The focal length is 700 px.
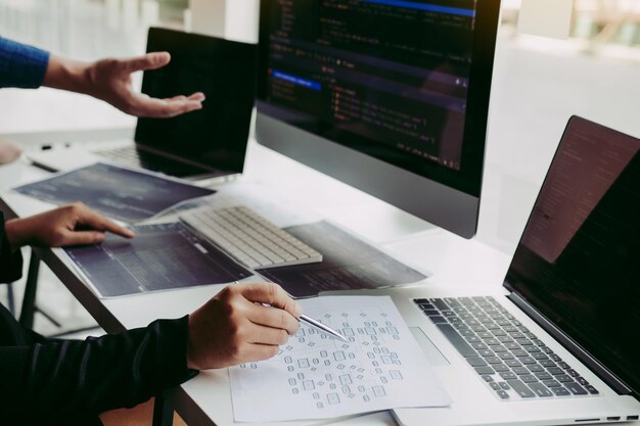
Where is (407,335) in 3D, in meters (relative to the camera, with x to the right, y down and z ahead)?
(0.12, 0.16, 0.94)

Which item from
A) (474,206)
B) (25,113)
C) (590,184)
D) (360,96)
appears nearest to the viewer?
(590,184)

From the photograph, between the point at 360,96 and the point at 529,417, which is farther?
the point at 360,96

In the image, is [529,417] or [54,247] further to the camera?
[54,247]

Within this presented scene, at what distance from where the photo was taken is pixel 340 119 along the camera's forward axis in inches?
55.7

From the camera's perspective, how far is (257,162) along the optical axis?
1904mm

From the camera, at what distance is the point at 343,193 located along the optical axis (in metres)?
1.68

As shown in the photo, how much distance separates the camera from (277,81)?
1606 mm

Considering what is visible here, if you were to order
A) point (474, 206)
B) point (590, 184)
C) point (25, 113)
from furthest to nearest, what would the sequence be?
point (25, 113) > point (474, 206) > point (590, 184)

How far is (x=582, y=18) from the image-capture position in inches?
51.7

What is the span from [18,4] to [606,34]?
2215 mm

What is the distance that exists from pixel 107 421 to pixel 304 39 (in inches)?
33.5

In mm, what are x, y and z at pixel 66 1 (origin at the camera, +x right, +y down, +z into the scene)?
(-971, -812, 2701)

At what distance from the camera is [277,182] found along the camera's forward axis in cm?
174

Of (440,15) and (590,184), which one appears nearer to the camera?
(590,184)

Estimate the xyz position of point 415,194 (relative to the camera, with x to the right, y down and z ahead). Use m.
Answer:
(0.17, -0.03, 1.23)

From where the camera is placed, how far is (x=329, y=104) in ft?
4.72

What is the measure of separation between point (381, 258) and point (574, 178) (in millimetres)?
392

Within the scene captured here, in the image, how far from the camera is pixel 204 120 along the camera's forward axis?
1771 mm

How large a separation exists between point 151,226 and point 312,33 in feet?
1.68

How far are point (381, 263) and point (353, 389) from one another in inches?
17.3

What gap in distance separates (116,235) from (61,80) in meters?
0.43

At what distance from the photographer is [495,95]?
4.78ft
